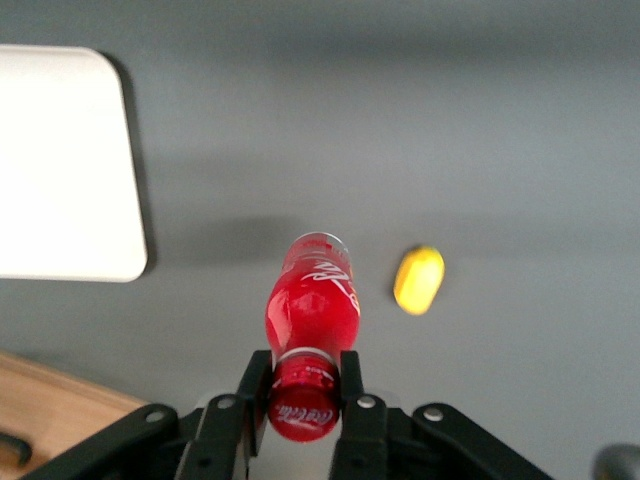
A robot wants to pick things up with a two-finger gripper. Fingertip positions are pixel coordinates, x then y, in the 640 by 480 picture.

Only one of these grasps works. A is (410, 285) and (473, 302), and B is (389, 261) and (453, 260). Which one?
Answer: B

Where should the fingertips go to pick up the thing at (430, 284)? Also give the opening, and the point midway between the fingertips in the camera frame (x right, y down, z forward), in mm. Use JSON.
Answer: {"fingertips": [[384, 264], [448, 283]], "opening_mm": 84, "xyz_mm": [112, 40, 469]}

